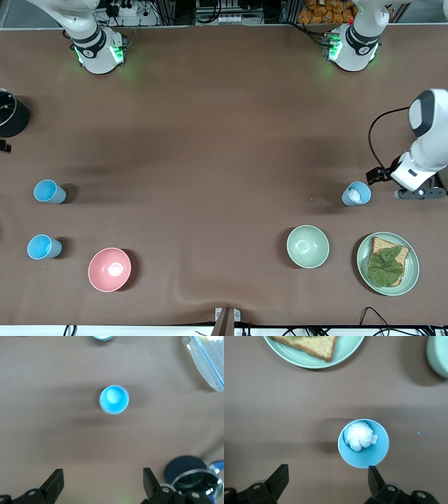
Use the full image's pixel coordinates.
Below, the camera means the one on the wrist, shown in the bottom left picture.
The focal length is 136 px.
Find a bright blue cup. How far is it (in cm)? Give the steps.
Pixel: (114, 399)
Edge pixels: (103, 410), (125, 389)
Size in the image = sqrt((125 - 103)^2 + (410 - 389)^2) = 30 px
True size ≈ 8.8 cm
Distance = focal length * true size / size in the image = 136 * 8.8 / 30 = 39.9 cm
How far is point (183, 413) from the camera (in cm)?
45.0
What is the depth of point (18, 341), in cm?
40.2
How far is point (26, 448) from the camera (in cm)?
53.1
